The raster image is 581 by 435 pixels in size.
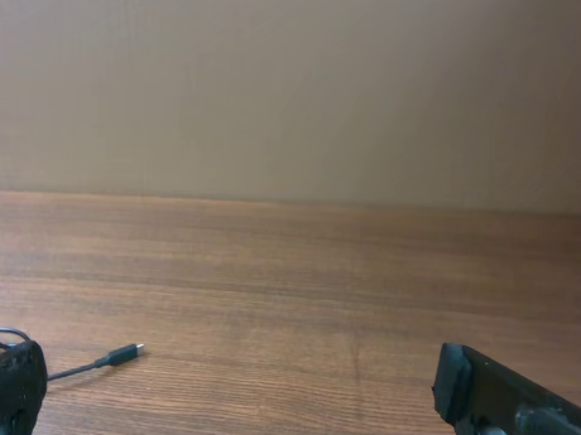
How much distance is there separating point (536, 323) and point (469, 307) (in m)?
0.058

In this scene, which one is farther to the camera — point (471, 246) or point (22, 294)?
point (471, 246)

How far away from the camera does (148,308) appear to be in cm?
38.8

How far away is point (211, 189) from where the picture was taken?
2.065 feet

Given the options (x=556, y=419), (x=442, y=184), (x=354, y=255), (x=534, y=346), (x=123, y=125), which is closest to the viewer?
(x=556, y=419)

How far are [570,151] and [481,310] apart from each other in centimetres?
32.8

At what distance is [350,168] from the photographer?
61.7cm

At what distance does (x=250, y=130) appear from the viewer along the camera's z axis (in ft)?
1.933

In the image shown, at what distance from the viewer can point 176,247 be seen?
494mm

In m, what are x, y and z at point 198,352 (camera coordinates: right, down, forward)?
(-0.079, 0.115, 0.344)

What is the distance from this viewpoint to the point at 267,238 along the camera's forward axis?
52.8 centimetres

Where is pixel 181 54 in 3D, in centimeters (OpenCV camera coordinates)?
(-14.9, -22.2, 54.2)

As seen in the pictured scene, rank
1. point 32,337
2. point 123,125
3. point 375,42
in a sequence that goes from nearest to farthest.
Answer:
point 32,337
point 375,42
point 123,125

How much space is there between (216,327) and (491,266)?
33.1 cm

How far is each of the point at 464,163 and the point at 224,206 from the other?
1.158 ft

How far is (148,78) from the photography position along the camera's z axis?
55.4 cm

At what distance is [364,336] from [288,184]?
0.302 meters

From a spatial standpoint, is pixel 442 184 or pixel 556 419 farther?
pixel 442 184

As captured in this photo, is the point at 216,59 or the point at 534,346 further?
the point at 216,59

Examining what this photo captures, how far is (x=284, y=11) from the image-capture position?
0.522 metres

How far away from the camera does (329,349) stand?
360 millimetres

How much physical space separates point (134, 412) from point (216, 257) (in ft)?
0.709

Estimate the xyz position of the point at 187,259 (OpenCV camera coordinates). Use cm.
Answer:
(-12.2, 4.9, 47.2)
